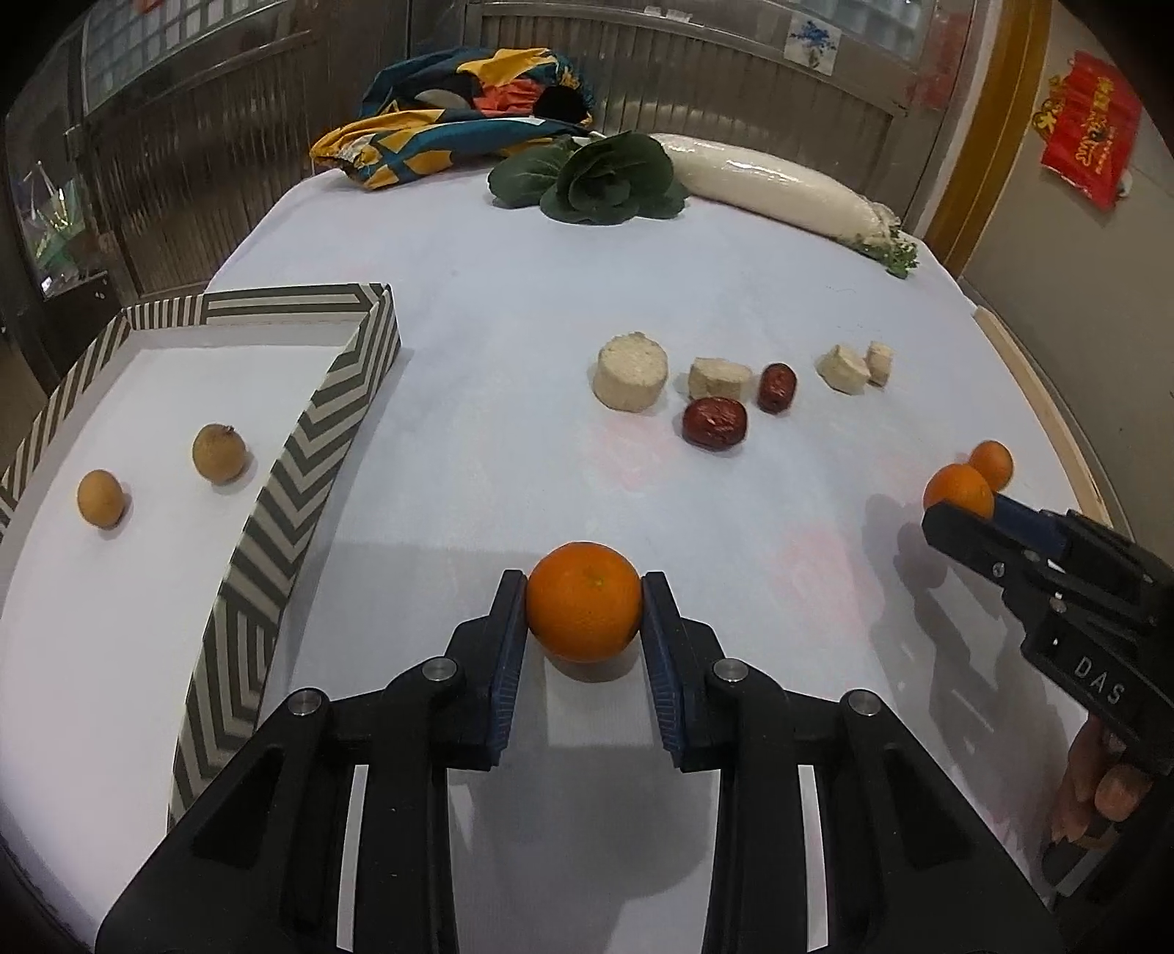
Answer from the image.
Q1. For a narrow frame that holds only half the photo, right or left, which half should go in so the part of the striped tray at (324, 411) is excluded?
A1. right

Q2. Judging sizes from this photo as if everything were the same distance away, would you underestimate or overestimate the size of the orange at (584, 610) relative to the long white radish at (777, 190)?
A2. overestimate

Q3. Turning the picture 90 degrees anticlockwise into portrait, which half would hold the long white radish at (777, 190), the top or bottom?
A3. top

